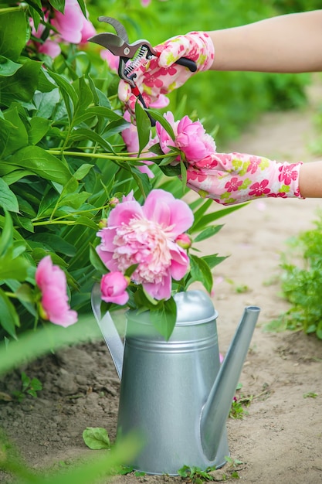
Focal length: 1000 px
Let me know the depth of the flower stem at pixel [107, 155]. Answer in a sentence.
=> The z-distance from the camera to the flower stem at pixel [107, 155] is 1.68 m.
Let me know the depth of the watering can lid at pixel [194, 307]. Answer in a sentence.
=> The z-distance from the camera to the watering can lid at pixel [194, 307] is 1.72 m.
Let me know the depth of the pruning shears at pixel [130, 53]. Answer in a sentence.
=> The z-distance from the camera to the pruning shears at pixel [130, 53] is 1.76 m.
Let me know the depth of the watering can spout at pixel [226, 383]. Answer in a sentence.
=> The z-distance from the camera to the watering can spout at pixel [226, 383] is 1.67 m.
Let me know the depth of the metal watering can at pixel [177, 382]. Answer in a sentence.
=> The z-distance from the camera to the metal watering can at pixel [177, 382] is 1.73 m.
